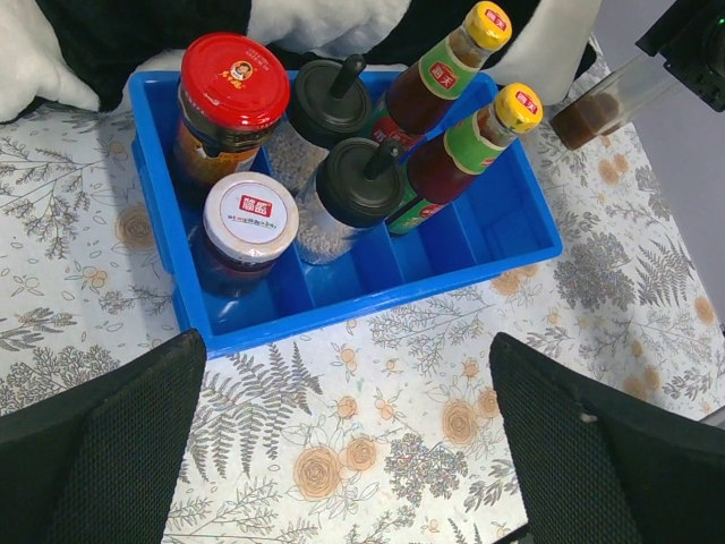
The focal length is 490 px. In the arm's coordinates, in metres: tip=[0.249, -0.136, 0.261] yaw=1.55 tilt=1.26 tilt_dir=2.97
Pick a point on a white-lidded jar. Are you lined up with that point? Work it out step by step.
White-lidded jar: pixel (245, 235)
Spot straight below the gripper: (207, 409)
Offset right in the image ≈ -0.004 m
Offset up in the image ≈ 0.098 m
Image right, in the arm's axes = (cos(yaw), sin(yaw)) = (cos(1.55), sin(1.55)) = (0.021, 1.000)
Image up, in the arm's axes = (-sin(yaw), cos(yaw)) = (-1.000, 0.021)
Move = offset right × image right + offset up × image up = -0.004 × (0.021, 1.000) + 0.098 × (-1.000, 0.021) = (-0.098, -0.002) m
Target = tip + move = (0.249, -0.136) + (-0.098, -0.002) = (0.151, -0.138) m
Distance to move = √((-0.098)² + (-0.002)²) = 0.098 m
Lined up (within 0.02 m)? 0.098 ≥ 0.02, so no
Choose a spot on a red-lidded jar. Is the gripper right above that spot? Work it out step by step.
Red-lidded jar: pixel (235, 85)
Spot straight below the gripper: (207, 409)
Offset right in the image ≈ -0.027 m, ignoring height (the point only appears right of the landing spot because of the viewpoint)
Offset up in the image ≈ 0.174 m
Image right, in the arm's axes = (cos(yaw), sin(yaw)) = (cos(1.55), sin(1.55)) = (0.021, 1.000)
Image up, in the arm's axes = (-sin(yaw), cos(yaw)) = (-1.000, 0.021)
Move = offset right × image right + offset up × image up = -0.027 × (0.021, 1.000) + 0.174 × (-1.000, 0.021) = (-0.175, -0.023) m
Target = tip + move = (0.249, -0.136) + (-0.175, -0.023) = (0.074, -0.159) m
Distance to move = √((-0.175)² + (-0.023)²) = 0.177 m
Lined up (within 0.02 m)? 0.177 ≥ 0.02, so no
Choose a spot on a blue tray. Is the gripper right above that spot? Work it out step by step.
Blue tray: pixel (488, 235)
Spot straight below the gripper: (207, 409)
Offset right in the image ≈ 0.272 m
Offset up in the image ≈ 0.191 m
Image right, in the arm's axes = (cos(yaw), sin(yaw)) = (cos(1.55), sin(1.55)) = (0.021, 1.000)
Image up, in the arm's axes = (-sin(yaw), cos(yaw)) = (-1.000, 0.021)
Move = offset right × image right + offset up × image up = 0.272 × (0.021, 1.000) + 0.191 × (-1.000, 0.021) = (-0.185, 0.276) m
Target = tip + move = (0.249, -0.136) + (-0.185, 0.276) = (0.064, 0.140) m
Distance to move = √((-0.185)² + 0.276²) = 0.332 m
Lined up (within 0.02 m)? 0.332 ≥ 0.02, so no
